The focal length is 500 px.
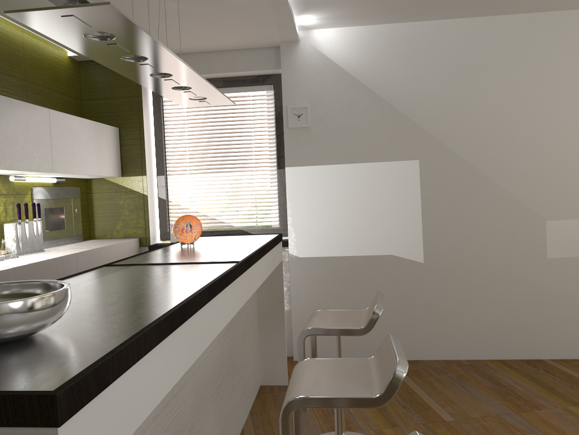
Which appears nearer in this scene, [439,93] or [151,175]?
[439,93]

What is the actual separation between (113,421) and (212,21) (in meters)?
3.15

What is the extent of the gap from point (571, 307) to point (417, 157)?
1.71 meters

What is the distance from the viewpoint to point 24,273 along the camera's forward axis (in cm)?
285

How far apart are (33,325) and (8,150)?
2.27 meters

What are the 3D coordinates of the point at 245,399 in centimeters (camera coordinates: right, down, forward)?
(-28, 116, 320)

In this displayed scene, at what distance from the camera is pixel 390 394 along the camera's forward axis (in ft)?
5.45

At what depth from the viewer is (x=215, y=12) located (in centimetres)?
340

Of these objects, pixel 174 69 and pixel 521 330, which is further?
pixel 521 330

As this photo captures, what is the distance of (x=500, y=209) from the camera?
13.2 ft

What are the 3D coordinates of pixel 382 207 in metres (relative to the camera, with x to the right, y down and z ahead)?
(0.77, -0.08, 4.13)

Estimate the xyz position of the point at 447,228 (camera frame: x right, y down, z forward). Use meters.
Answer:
(1.29, 0.09, 4.08)

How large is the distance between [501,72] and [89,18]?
3.39 meters

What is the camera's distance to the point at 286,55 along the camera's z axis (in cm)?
414

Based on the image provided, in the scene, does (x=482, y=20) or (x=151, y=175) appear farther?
(x=151, y=175)

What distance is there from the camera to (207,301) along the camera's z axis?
5.41ft

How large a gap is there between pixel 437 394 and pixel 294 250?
156 cm

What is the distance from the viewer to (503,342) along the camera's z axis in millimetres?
4084

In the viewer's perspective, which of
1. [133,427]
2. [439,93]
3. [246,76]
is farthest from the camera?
[246,76]

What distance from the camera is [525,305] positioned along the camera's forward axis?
4.05m

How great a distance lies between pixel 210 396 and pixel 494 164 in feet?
9.47

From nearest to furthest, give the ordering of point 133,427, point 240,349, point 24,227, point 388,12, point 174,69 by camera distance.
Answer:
point 133,427
point 174,69
point 240,349
point 24,227
point 388,12

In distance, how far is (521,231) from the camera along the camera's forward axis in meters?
4.02
